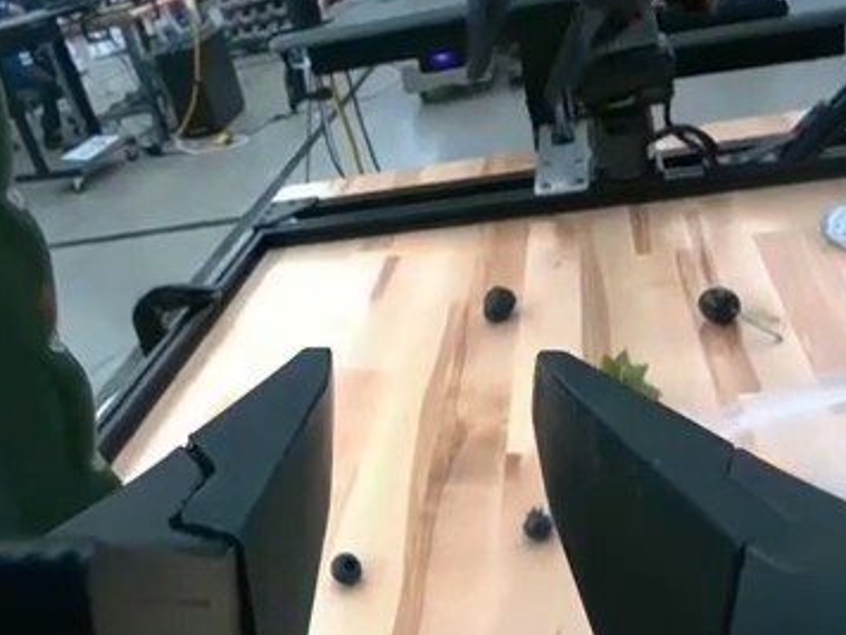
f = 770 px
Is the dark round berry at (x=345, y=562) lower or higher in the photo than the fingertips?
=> lower
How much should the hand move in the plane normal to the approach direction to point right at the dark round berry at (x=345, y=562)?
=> 24 millimeters left, 318 millimeters down
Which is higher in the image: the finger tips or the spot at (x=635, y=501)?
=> the finger tips
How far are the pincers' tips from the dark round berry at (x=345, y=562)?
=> 447 millimeters
